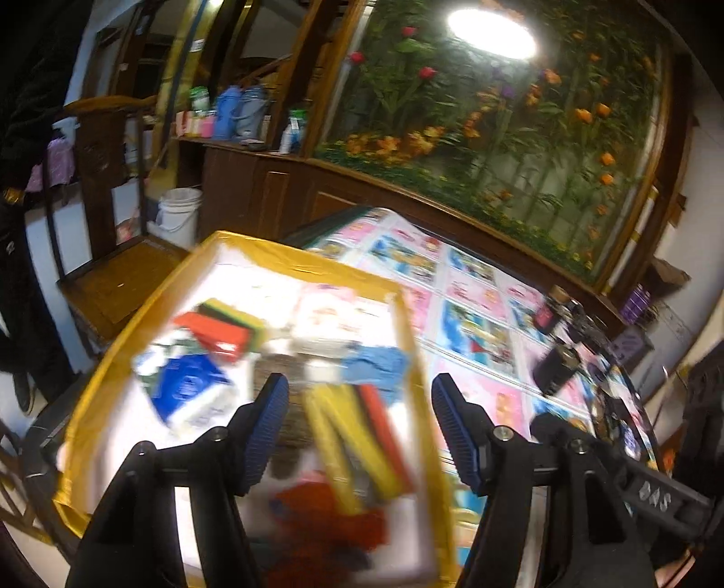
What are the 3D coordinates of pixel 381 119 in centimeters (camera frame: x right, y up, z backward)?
(10.7, 94.6, -119.3)

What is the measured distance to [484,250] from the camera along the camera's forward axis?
50.02 inches

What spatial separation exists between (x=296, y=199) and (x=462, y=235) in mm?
905

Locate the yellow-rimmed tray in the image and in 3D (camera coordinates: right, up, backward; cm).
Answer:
(317, 265), at (-5.0, 4.5, -31.7)

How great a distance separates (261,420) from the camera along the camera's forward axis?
88 millimetres

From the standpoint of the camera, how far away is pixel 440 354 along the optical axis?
323 mm

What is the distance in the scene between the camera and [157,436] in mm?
135

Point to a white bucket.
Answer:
[179, 215]

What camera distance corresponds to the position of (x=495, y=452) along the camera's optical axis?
0.217ft

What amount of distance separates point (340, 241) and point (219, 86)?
6.336ft

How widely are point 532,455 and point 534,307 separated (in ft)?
1.99

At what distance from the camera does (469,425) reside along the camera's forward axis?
79 millimetres

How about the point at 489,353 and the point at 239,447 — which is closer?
the point at 239,447

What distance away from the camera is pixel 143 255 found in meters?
0.68

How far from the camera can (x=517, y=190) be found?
117.9 centimetres

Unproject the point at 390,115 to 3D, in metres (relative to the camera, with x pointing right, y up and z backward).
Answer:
(0.152, 0.959, -1.169)

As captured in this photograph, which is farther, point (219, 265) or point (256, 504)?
point (219, 265)

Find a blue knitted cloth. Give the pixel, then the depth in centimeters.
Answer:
(378,369), 20.5 centimeters

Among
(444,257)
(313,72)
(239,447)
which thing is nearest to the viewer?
(239,447)

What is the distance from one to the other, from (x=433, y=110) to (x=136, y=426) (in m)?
1.50
